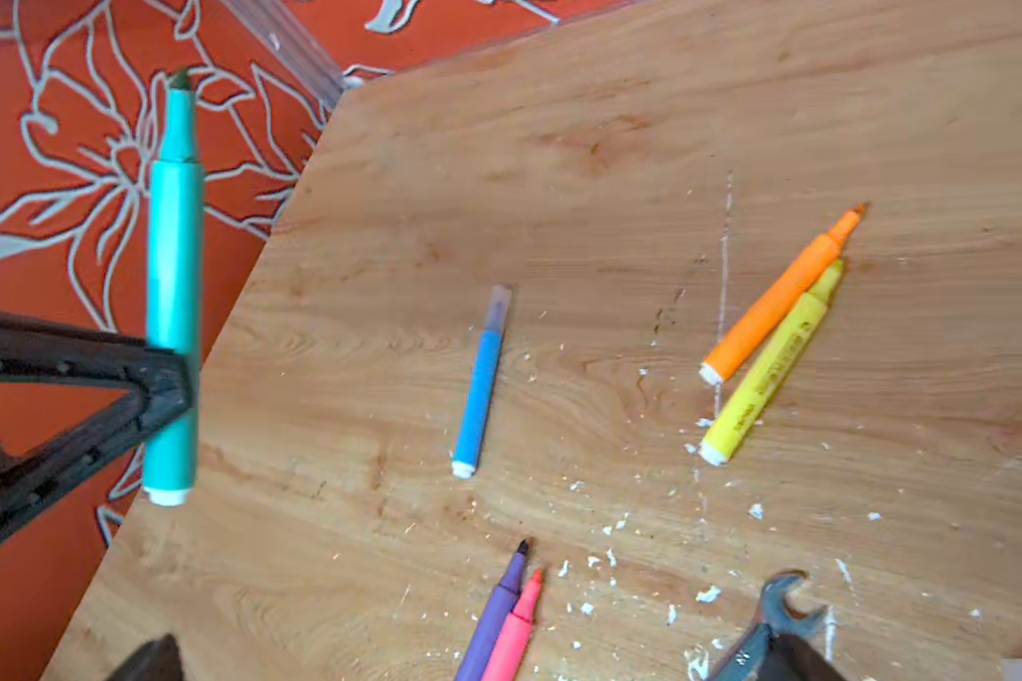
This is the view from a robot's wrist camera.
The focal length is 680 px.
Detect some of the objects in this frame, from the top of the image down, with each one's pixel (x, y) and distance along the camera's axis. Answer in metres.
- orange marker: [764, 315]; 0.368 m
- yellow marker: [780, 354]; 0.352 m
- blue marker: [465, 460]; 0.443 m

